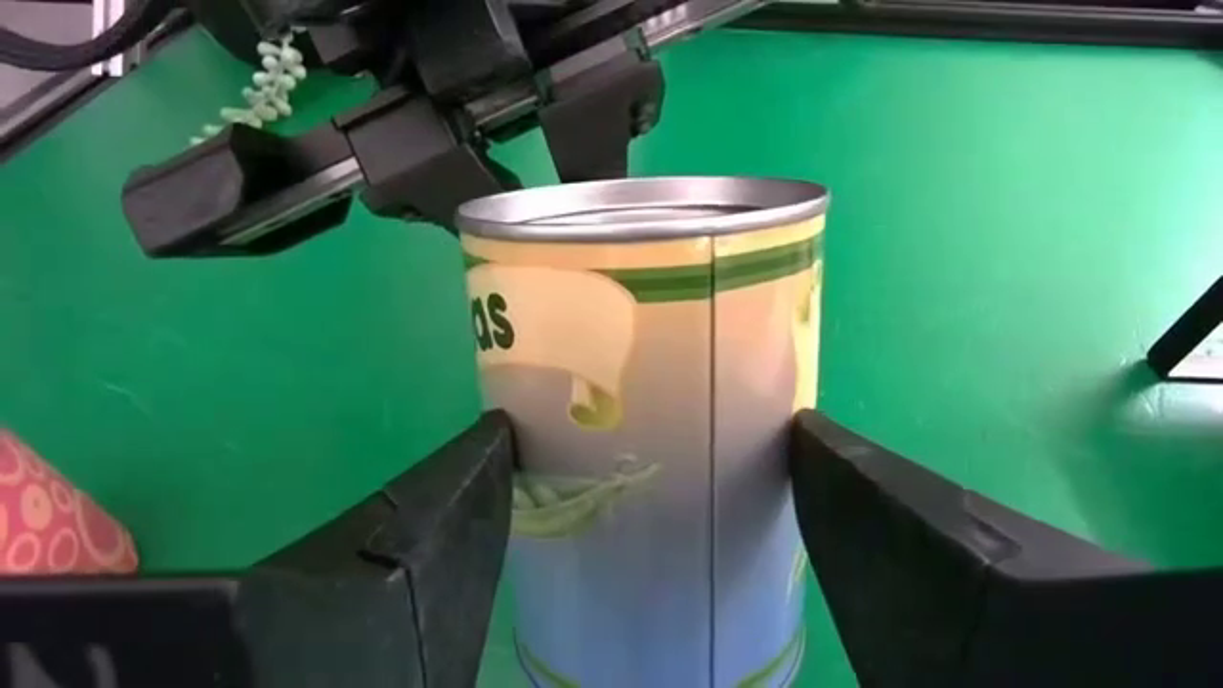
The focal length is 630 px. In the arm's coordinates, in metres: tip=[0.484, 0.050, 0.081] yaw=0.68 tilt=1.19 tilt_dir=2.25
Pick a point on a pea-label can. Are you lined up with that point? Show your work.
Pea-label can: at (650, 421)
Where the gripper would land, going straight down: (668, 445)
Offset right in the picture ≈ -0.005 m
Offset up in the picture ≈ -0.011 m (measured parallel to the ground, though from here the point appears above the landing spot)
Picture right, in the arm's axes = (cos(yaw), sin(yaw)) = (cos(0.68), sin(0.68)) = (0.778, 0.629)
Picture up, in the arm's axes = (-sin(yaw), cos(yaw)) = (-0.629, 0.778)
Move = offset right · picture right + offset up · picture up = -0.005 · (0.778, 0.629) + (-0.011) · (-0.629, 0.778) = (0.003, -0.012) m
Target = tip + move = (0.484, 0.050) + (0.003, -0.012) = (0.487, 0.038) m
Length of the move = √(0.003² + (-0.012)²) = 0.012 m
Lined up (within 0.02 m)? 0.012 < 0.02, so yes
